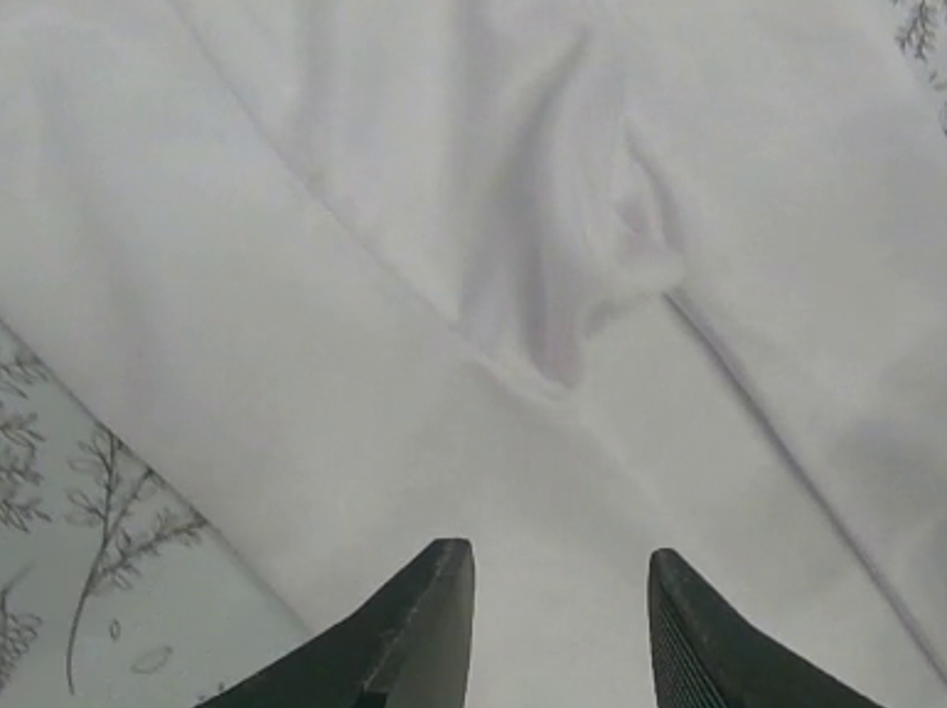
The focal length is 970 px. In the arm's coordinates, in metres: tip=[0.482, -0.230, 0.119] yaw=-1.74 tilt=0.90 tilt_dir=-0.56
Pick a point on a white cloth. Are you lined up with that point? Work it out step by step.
White cloth: at (343, 158)
Where the gripper would land if lowered straight down: (382, 495)
Gap right in the image ≈ -0.009 m
Gap up in the image ≈ 0.081 m
Image right, in the arm's axes = (cos(yaw), sin(yaw)) = (cos(-1.74), sin(-1.74)) = (-0.168, -0.986)
Image up, in the arm's axes = (-sin(yaw), cos(yaw)) = (0.986, -0.168)
Move = gap right * image right + gap up * image up = -0.009 * (-0.168, -0.986) + 0.081 * (0.986, -0.168) = (0.081, -0.005) m
Goal = tip + move = (0.482, -0.230) + (0.081, -0.005) = (0.563, -0.235) m
Length of the move = sqrt(0.081^2 + (-0.005)^2) = 0.081 m
Lined up (within 0.02 m)? 0.081 >= 0.02, so no
